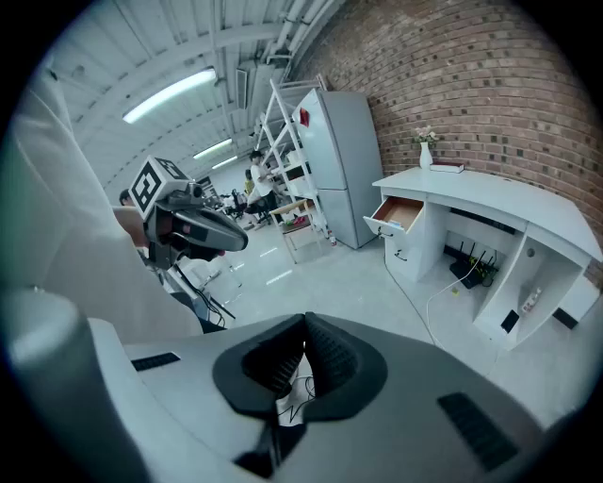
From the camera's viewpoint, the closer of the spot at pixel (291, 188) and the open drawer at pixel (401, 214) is the open drawer at pixel (401, 214).
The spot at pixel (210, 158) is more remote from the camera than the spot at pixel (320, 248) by 9.5 feet.
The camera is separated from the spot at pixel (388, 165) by 4.6 feet.
